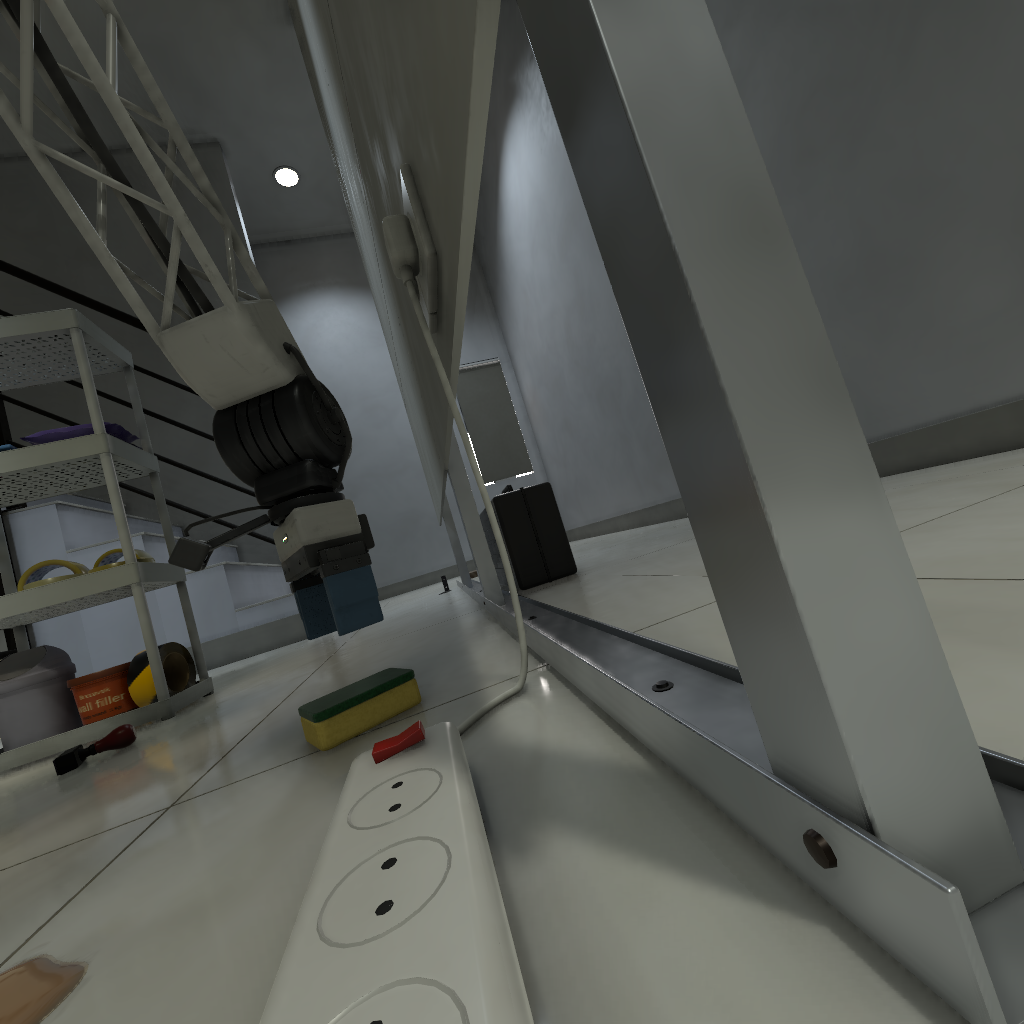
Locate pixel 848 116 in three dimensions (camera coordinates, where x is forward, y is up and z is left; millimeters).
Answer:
(1087, 957, -814)

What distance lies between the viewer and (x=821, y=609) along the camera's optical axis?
10.9cm

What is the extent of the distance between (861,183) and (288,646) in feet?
7.224

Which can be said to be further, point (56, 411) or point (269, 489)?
point (56, 411)

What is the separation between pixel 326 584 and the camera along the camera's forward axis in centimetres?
37.3

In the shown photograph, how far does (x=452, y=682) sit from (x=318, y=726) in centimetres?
13.7

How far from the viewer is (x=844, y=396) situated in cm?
11.8

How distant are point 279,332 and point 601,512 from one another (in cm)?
278.4

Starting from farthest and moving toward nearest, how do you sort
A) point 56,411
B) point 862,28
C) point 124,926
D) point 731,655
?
point 56,411 > point 862,28 > point 731,655 > point 124,926

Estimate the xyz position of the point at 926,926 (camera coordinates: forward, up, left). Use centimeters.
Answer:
(9.4, -8.6, -8.6)

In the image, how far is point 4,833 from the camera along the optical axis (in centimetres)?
41.5

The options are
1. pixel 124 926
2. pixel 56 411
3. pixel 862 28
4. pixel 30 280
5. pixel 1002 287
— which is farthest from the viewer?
pixel 56 411

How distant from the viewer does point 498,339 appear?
13.197 feet

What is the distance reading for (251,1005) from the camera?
146mm

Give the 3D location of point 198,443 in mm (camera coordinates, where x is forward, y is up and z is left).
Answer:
(2594, 396, 1810)

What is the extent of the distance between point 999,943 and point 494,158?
3996 millimetres

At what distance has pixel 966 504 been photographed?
569 millimetres

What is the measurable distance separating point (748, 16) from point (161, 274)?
3094 millimetres

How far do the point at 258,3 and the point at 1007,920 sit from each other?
3.704 metres

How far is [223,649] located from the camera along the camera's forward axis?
1.689 meters

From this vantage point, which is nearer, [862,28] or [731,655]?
[731,655]

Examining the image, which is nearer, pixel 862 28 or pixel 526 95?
pixel 862 28

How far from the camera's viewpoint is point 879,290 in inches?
44.31
